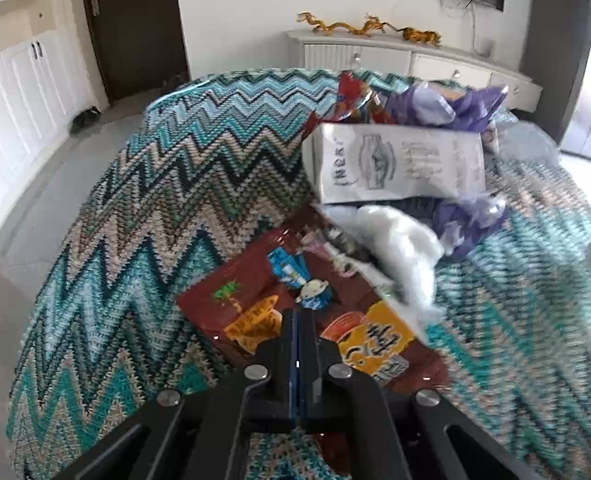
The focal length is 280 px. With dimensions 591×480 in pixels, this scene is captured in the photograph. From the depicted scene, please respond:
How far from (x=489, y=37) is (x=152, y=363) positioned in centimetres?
235.8

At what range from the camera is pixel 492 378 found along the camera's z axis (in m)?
0.116

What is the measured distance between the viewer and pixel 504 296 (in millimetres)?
149

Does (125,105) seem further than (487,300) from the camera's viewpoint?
Yes

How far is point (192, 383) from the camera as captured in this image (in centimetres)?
12.4

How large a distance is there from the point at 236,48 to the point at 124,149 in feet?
4.766

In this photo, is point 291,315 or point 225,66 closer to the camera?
point 291,315

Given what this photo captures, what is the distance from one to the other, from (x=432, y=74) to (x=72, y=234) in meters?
1.714

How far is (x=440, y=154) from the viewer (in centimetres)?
18.0

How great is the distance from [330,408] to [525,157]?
34.2 centimetres

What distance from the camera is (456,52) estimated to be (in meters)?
1.207

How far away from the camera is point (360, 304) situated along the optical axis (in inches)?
5.42

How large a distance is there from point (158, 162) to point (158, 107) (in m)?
0.164

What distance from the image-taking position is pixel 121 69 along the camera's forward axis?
1.728 meters

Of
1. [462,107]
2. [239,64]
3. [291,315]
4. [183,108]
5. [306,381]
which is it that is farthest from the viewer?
[239,64]

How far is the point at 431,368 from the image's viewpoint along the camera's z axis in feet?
0.374

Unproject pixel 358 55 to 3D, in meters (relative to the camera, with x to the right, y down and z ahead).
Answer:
(0.315, -0.934, 1.170)

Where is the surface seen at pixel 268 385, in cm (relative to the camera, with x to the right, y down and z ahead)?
(-0.8, 4.4, 7.6)

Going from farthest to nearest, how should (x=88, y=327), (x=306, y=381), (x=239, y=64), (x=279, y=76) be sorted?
1. (x=239, y=64)
2. (x=279, y=76)
3. (x=88, y=327)
4. (x=306, y=381)

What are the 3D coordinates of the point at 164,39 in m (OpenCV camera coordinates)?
(-1.034, -1.585, 1.611)

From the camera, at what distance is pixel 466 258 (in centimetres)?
17.0

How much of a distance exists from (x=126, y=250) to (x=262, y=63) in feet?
5.307

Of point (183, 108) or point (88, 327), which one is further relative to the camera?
point (183, 108)
